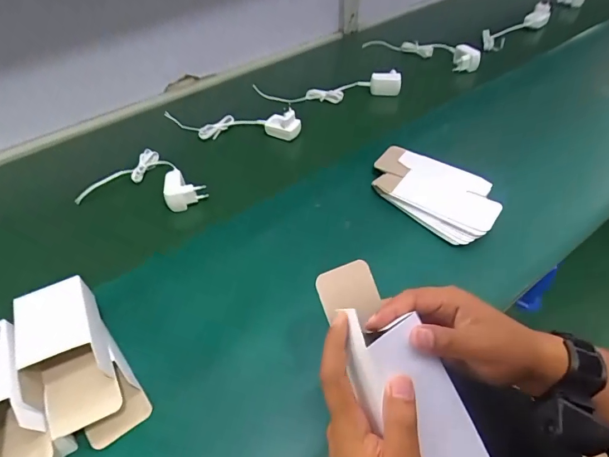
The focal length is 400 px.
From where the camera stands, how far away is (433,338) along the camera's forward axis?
304 millimetres

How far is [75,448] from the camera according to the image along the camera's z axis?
400 mm

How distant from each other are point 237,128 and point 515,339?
0.631 m

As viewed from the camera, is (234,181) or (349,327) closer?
(349,327)

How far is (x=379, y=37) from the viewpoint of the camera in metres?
1.031

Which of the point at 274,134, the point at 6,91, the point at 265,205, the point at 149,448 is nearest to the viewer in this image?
the point at 149,448

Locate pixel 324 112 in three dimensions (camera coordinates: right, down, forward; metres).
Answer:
(0.042, -0.248, 0.864)

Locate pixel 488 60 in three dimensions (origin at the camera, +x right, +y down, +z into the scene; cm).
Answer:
(41.1, -37.6, 90.1)

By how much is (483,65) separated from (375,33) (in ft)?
0.933

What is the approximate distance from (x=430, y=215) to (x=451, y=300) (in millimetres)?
256

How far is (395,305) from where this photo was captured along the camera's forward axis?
1.102 ft

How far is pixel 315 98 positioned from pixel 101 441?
0.702 meters

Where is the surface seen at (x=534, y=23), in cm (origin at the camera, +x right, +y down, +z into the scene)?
(62.7, -56.0, 110.2)

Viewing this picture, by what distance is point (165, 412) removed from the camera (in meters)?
0.429

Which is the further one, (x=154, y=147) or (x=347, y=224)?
(x=154, y=147)

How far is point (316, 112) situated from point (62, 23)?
58.0cm

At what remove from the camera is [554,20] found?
3.446 feet

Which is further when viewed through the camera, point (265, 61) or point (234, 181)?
point (265, 61)

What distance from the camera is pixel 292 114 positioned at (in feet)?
2.403

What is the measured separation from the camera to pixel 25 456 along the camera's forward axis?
0.358 m

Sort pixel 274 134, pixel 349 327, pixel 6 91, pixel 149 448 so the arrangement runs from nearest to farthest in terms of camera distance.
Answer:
pixel 349 327 < pixel 149 448 < pixel 274 134 < pixel 6 91

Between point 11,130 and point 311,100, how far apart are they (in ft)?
2.514

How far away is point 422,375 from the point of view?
11.99 inches
